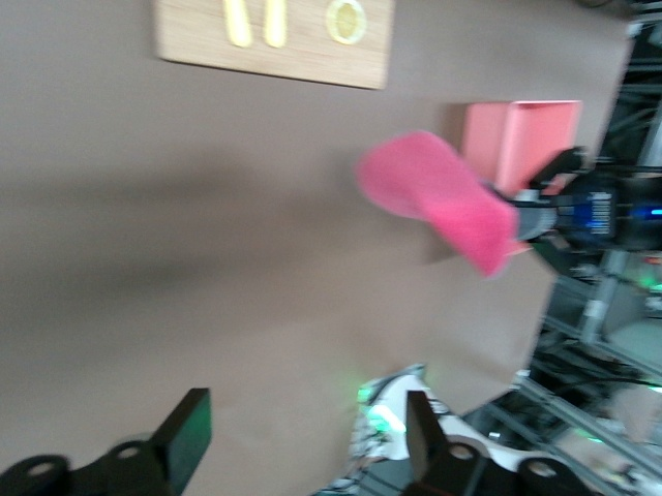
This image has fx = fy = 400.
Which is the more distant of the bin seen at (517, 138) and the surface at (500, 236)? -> the bin seen at (517, 138)
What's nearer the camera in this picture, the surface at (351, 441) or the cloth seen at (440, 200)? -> the cloth seen at (440, 200)
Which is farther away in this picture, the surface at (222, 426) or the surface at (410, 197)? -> the surface at (222, 426)
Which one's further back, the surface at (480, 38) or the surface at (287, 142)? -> the surface at (480, 38)
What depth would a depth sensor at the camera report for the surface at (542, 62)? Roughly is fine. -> 898 millimetres
